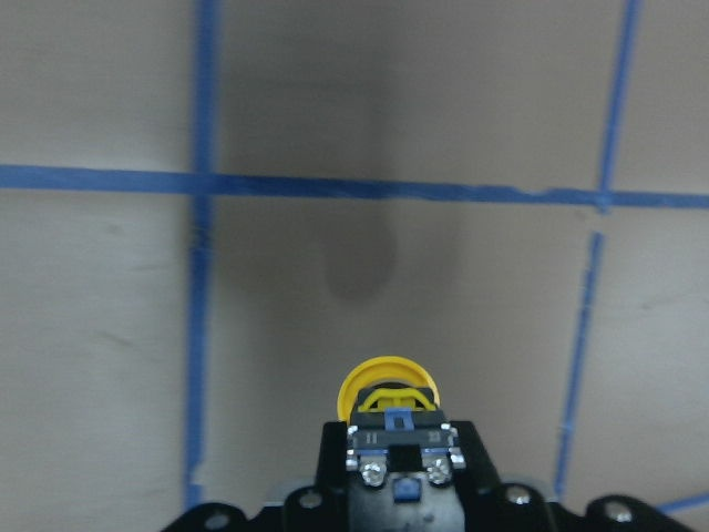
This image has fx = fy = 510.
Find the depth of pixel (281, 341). Pixel (281, 341) sits about 30.0 cm away.
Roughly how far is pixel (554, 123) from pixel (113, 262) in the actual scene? It's about 26.6 cm.
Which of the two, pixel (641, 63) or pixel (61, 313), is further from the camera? Probably pixel (641, 63).
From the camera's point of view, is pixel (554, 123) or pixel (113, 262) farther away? I think pixel (554, 123).
